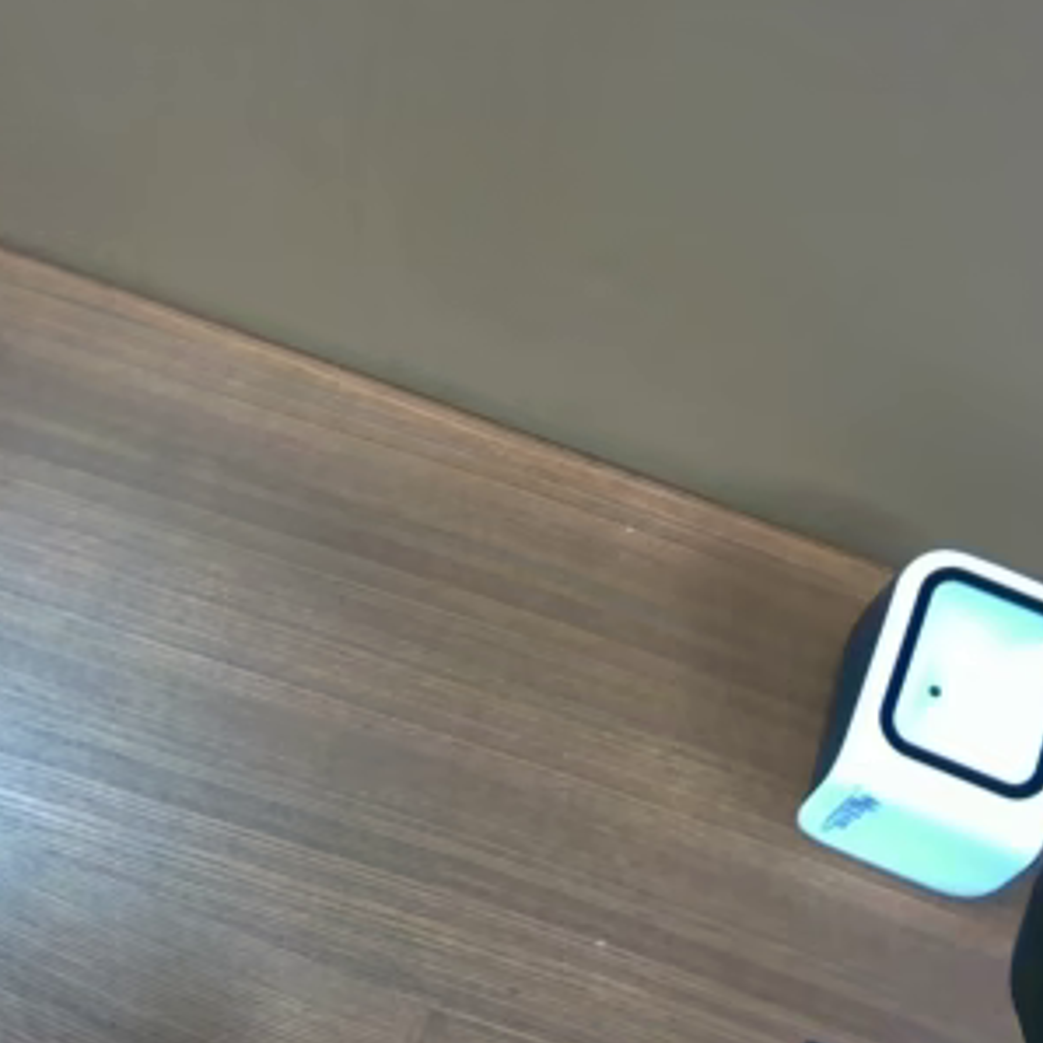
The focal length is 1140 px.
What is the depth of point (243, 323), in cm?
61.5
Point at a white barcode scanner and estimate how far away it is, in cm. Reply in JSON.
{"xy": [967, 663], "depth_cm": 47.4}
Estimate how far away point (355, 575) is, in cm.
54.8
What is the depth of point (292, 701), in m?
0.509
